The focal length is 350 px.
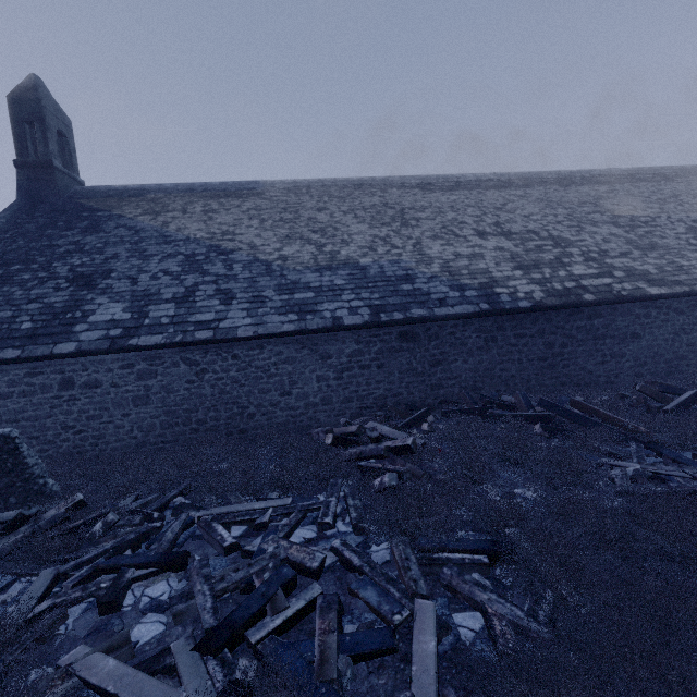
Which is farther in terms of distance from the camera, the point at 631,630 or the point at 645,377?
the point at 645,377

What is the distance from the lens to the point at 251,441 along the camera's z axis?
28.1 ft

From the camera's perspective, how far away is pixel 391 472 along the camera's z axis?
5.72 m

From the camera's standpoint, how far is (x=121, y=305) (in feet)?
29.8

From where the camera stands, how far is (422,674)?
8.82 feet

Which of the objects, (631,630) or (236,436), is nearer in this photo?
(631,630)

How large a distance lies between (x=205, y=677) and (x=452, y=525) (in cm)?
293

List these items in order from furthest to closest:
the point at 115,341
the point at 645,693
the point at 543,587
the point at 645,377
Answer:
1. the point at 645,377
2. the point at 115,341
3. the point at 543,587
4. the point at 645,693

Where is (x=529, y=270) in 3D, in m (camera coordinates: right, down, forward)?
(5.61, -2.41, 10.77)

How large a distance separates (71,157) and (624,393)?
20.5m

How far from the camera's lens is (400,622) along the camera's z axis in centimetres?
323

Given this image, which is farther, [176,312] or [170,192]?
[170,192]

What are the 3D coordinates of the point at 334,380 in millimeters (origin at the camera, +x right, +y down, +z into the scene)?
(-356, 840, 9117)

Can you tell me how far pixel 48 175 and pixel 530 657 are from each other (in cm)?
1811

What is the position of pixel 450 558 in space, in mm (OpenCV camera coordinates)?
(1156, 2380, 3957)

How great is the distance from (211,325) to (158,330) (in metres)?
1.25

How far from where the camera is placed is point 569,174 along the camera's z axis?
16.5 meters

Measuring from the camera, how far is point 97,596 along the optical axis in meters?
4.01

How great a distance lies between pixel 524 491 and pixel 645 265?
33.6 feet

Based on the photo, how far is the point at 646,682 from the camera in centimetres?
225

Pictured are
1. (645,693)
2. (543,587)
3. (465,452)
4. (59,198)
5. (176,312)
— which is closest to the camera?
(645,693)

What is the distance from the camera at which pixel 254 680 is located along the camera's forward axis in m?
2.70

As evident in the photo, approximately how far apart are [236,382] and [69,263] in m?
6.55
